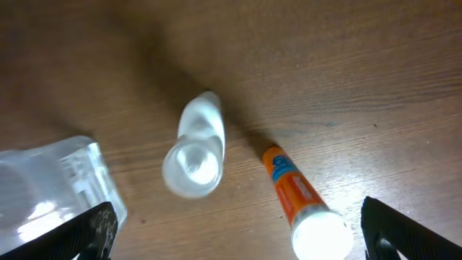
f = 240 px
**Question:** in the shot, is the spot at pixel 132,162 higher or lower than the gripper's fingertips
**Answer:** In the shot, the spot at pixel 132,162 appears higher than the gripper's fingertips.

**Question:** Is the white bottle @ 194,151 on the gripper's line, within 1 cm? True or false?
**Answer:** false

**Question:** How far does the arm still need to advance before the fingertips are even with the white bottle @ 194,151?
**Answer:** The approach depth from the fingertips to the white bottle @ 194,151 is about 5.3 cm.

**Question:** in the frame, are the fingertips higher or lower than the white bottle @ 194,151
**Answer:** In the frame, the fingertips appear lower than the white bottle @ 194,151.

